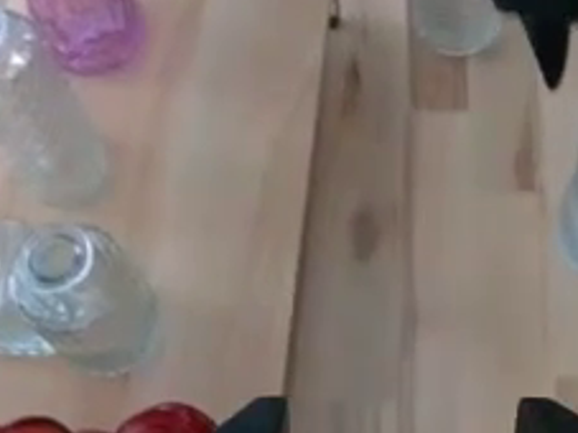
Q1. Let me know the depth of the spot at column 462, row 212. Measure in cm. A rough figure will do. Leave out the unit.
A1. 54

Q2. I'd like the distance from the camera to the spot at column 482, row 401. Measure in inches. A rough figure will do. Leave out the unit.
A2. 19

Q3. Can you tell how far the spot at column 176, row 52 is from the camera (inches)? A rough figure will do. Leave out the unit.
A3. 22

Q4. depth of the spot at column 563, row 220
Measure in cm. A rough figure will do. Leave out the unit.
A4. 51

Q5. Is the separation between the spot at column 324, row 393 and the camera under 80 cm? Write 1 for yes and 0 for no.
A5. 1

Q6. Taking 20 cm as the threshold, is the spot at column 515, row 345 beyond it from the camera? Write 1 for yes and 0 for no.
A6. 1

